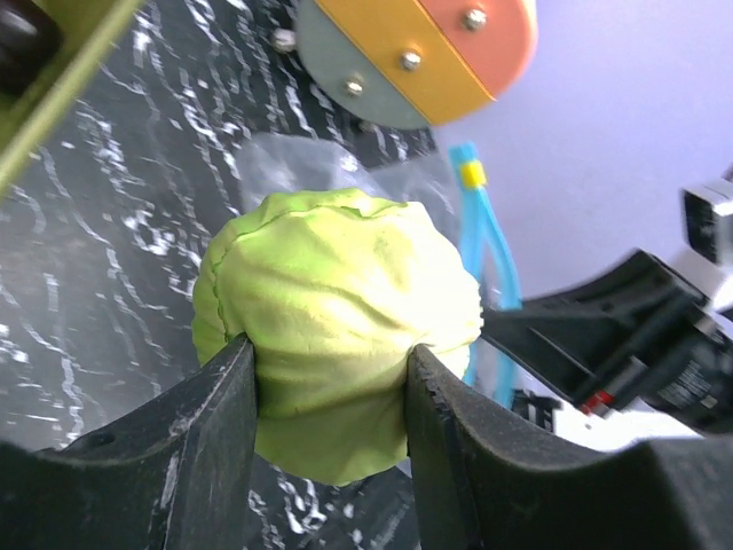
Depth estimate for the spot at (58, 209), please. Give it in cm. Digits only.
35.4
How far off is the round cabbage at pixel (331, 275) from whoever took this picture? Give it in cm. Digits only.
13.0
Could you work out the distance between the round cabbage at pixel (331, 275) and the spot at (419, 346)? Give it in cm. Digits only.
2.9
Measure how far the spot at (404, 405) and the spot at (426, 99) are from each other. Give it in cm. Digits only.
49.9
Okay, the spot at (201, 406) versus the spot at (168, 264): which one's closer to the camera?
spot at (201, 406)
